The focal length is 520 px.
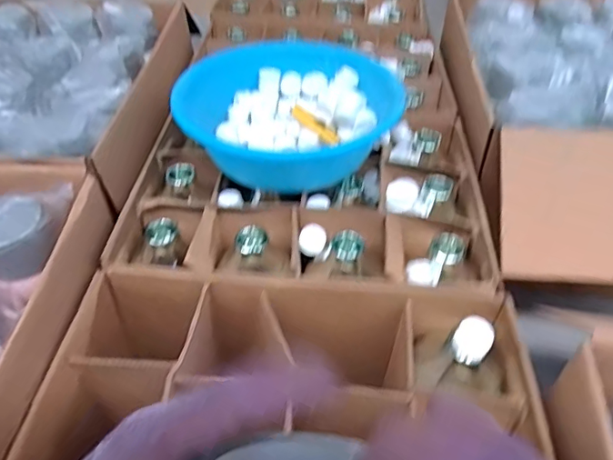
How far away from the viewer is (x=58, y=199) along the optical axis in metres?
0.74

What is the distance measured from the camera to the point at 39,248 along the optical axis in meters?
0.76

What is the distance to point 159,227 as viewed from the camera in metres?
0.81

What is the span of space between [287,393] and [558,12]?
4.629 feet

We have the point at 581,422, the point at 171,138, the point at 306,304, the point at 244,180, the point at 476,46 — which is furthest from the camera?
the point at 476,46

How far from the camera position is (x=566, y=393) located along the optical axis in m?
0.59

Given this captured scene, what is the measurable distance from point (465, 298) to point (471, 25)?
71.9 centimetres

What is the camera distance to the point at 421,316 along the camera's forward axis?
751 millimetres

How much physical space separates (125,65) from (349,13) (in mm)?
649

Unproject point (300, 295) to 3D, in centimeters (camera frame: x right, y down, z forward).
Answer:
(-0.8, 8.5, 68.1)

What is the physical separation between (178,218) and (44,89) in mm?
413

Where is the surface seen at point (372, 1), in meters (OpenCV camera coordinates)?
(0.189, -0.656, 1.488)

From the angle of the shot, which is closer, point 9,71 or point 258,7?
point 9,71

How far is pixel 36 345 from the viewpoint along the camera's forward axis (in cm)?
61.9

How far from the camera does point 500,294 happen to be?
2.398 ft

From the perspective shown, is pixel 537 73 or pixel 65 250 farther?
pixel 537 73

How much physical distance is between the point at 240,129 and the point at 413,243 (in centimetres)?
37.2

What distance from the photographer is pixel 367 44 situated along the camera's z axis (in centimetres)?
129.2

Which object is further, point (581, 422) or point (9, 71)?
point (9, 71)

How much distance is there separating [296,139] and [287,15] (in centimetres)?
65.2

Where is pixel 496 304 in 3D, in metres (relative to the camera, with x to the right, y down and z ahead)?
(0.267, 0.104, 0.729)

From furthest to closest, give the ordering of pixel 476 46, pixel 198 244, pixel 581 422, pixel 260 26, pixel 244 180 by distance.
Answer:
pixel 260 26 > pixel 476 46 > pixel 244 180 > pixel 198 244 > pixel 581 422

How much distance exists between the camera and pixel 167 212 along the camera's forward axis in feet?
2.86
